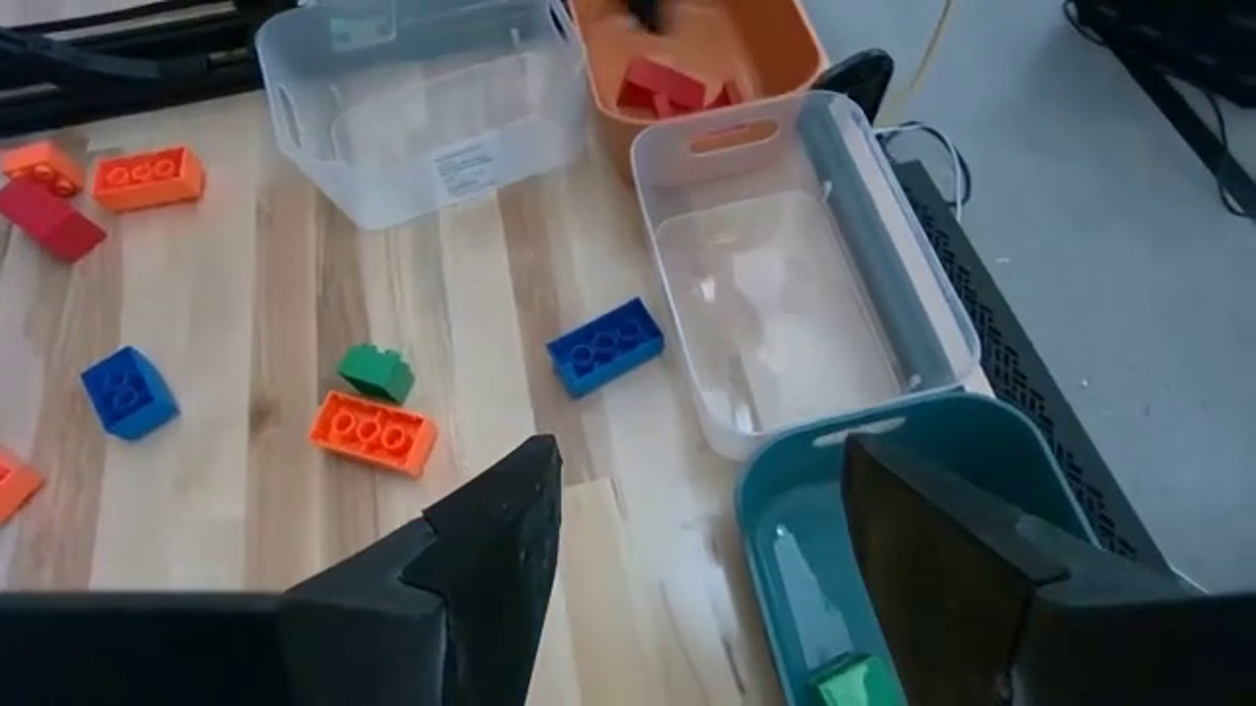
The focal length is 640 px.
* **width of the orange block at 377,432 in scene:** 3.3 cm
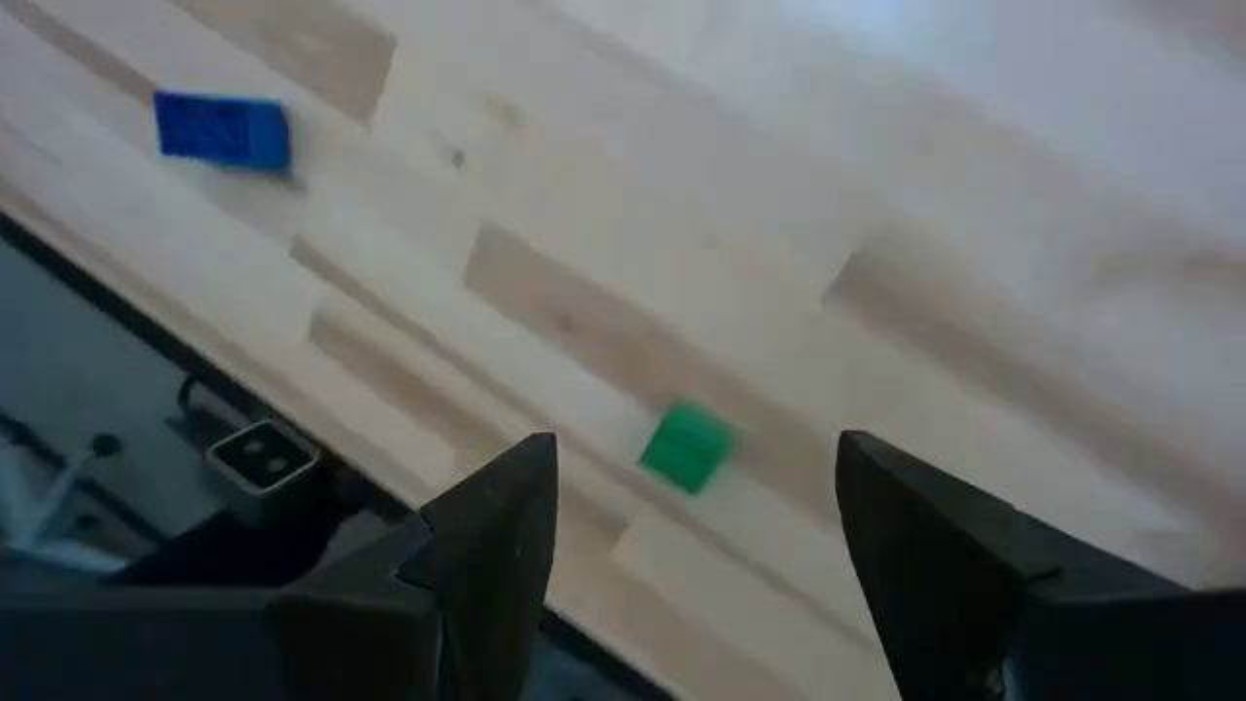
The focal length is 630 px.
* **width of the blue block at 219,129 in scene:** 3.2 cm
